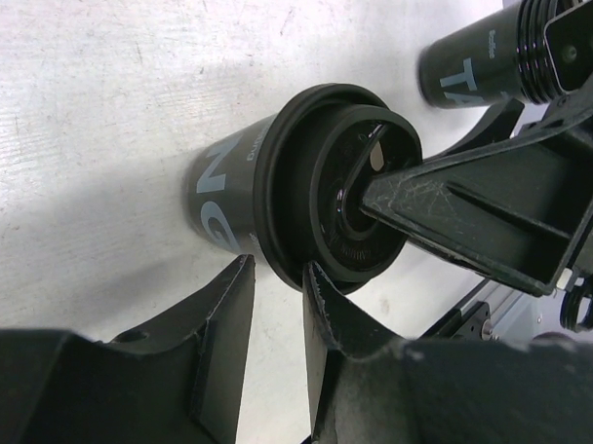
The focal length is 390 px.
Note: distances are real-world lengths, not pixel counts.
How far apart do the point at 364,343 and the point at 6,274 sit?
0.166m

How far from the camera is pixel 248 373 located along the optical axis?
250mm

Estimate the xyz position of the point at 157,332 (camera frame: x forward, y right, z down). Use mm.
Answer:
(75, -28, 22)

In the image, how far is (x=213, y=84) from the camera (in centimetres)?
22.5

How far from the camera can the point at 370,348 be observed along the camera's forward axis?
6.8cm

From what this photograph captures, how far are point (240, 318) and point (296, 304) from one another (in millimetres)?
162

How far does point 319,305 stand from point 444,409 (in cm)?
6.6

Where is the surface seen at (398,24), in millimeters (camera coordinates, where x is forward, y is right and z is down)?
(343, 91, -177)

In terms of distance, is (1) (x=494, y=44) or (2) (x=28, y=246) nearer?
(2) (x=28, y=246)

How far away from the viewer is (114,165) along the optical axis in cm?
19.1

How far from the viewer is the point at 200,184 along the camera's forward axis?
192mm

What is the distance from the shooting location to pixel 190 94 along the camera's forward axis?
21.6 cm

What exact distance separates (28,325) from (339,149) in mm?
158

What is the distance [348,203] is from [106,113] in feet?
0.423

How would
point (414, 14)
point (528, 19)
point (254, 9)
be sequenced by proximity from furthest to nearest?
point (414, 14), point (528, 19), point (254, 9)

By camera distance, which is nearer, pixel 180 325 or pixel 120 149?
pixel 180 325

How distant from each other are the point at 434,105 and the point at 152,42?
10.76 inches

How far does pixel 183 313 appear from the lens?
3.51 inches

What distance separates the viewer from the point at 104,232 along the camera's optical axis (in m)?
0.189

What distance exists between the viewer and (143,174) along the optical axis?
20.1 cm

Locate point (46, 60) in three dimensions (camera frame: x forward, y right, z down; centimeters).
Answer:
(17.0, -11.3, -7.3)

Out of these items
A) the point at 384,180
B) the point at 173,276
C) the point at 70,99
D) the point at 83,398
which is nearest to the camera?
the point at 83,398

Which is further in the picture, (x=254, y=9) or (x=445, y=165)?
(x=254, y=9)
